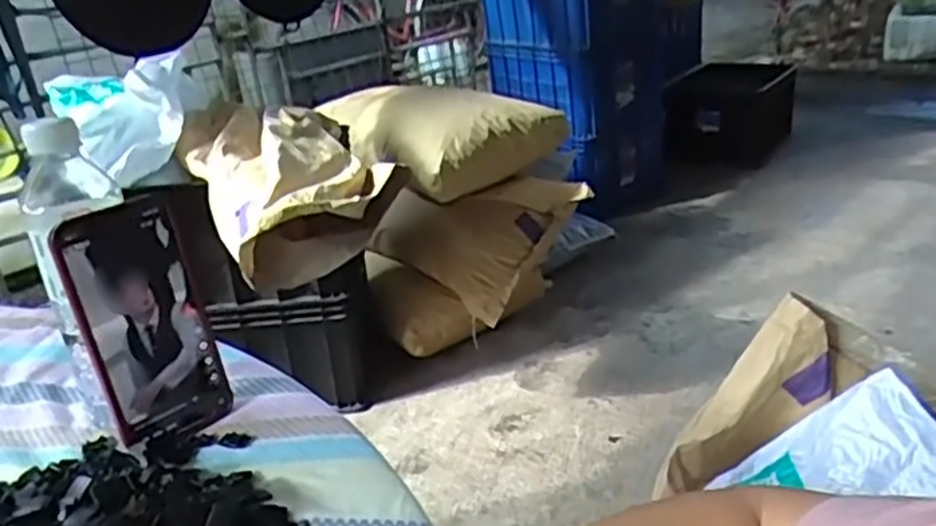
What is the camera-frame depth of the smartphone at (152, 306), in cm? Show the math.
Edge pixels: (103, 209), (181, 431)
Real size parallel to the image plane ~ 15.3 cm
Apparent size = sqrt((181 - 103)**2 + (431 - 209)**2) = 235 px
Focal length ~ 790 px
Depth = focal length * real size / apparent size = 790 * 15.3 / 235 = 51.4 cm
